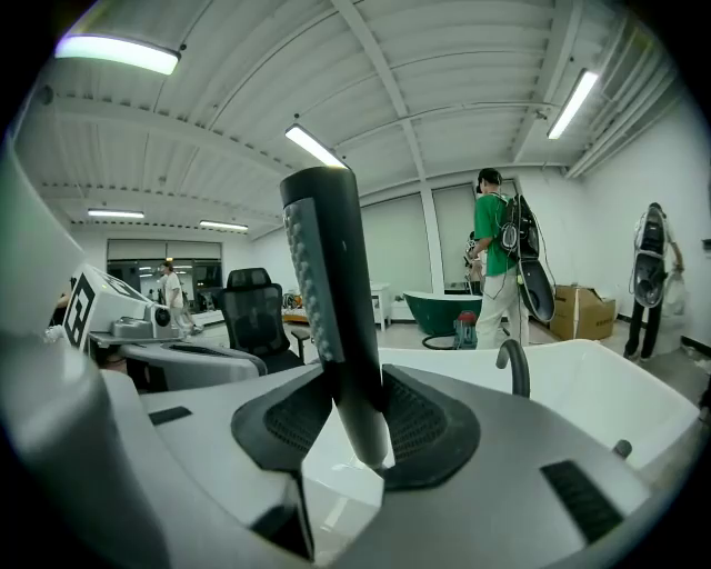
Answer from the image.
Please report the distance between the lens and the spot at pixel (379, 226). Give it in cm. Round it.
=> 358 centimeters
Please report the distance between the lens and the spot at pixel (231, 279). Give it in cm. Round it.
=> 119 centimeters
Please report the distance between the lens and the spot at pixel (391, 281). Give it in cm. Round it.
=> 357 centimeters
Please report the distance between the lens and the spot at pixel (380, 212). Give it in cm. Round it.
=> 354 centimeters
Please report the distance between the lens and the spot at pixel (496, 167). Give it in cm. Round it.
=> 223 centimeters
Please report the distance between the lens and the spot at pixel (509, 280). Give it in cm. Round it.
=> 103 centimeters
